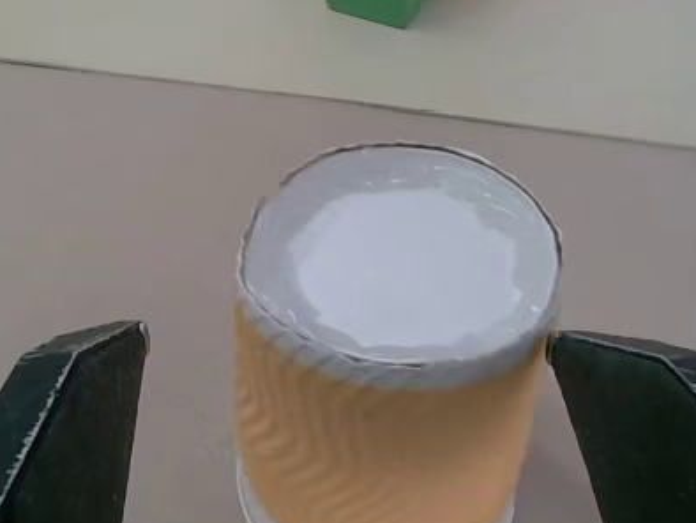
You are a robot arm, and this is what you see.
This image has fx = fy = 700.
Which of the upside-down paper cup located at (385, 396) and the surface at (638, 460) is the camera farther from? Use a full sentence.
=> Of the upside-down paper cup located at (385, 396) and the surface at (638, 460), the more remote from the camera is the upside-down paper cup located at (385, 396).
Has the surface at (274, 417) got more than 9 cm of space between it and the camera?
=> Yep.
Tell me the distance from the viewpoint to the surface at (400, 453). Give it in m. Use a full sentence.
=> In this image, the depth of the surface at (400, 453) is roughly 0.12 m.
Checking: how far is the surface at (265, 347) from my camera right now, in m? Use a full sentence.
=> From the lens, the surface at (265, 347) is about 0.11 m away.
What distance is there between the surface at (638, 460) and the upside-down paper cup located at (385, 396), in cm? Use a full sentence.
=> The vector from the surface at (638, 460) to the upside-down paper cup located at (385, 396) has a length of 4 cm.
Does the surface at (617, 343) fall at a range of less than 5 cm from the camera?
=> Nope.
